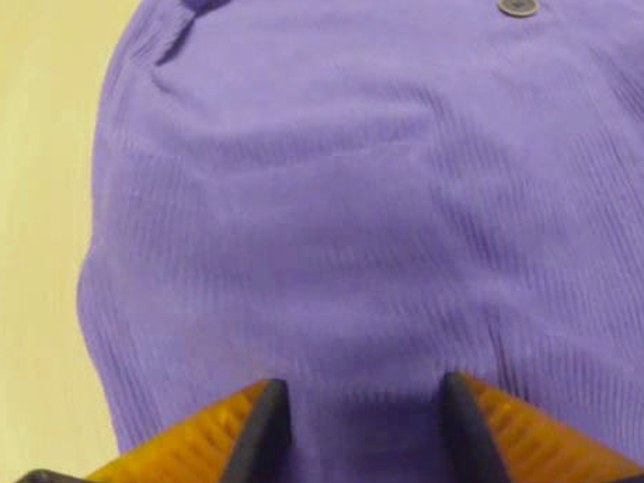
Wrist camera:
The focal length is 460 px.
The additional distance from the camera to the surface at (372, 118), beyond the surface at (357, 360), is 3.5 cm.
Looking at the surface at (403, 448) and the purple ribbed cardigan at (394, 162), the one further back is the purple ribbed cardigan at (394, 162).
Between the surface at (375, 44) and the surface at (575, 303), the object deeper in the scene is the surface at (375, 44).
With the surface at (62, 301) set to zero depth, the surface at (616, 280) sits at -3.5 cm.
